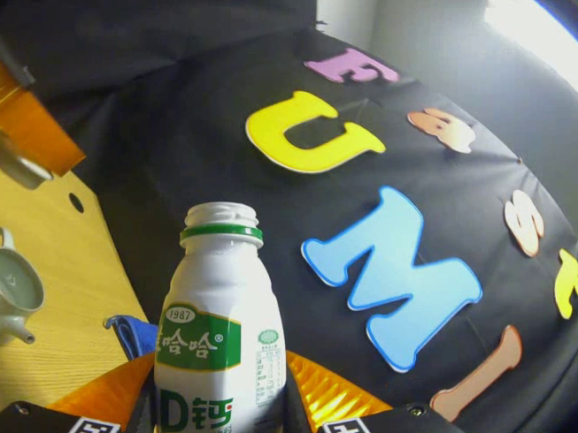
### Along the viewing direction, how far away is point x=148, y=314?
About 0.50m from the camera.

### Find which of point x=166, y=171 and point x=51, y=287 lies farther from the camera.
Point x=166, y=171, I'd say.

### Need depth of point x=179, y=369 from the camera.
About 0.08m.

